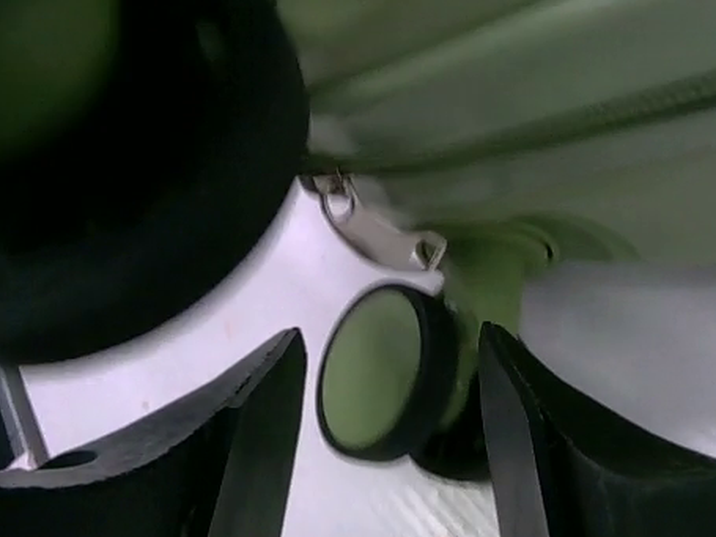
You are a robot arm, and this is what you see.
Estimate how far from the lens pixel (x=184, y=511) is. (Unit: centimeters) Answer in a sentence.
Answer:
Seen from the camera, pixel (x=184, y=511) lies at a depth of 7.5 cm.
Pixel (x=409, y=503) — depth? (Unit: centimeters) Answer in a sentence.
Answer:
The depth of pixel (x=409, y=503) is 21.0 cm.
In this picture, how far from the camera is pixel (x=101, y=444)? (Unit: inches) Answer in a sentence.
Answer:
From where the picture was taken, pixel (x=101, y=444) is about 3.4 in away.
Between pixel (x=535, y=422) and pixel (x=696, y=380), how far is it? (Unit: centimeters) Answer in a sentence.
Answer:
Taking depth into account, pixel (x=696, y=380) and pixel (x=535, y=422) are 11.2 cm apart.
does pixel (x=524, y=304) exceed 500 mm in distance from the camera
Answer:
No
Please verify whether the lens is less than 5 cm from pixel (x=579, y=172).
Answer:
No
